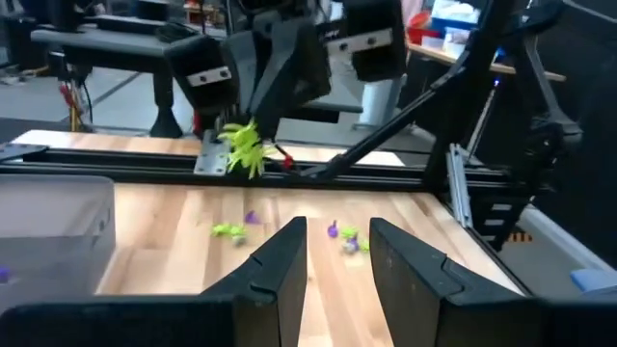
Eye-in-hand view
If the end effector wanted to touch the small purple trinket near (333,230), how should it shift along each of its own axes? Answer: 2.1 cm right; 17.6 cm down; 30.8 cm forward
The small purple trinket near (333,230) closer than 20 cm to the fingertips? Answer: no
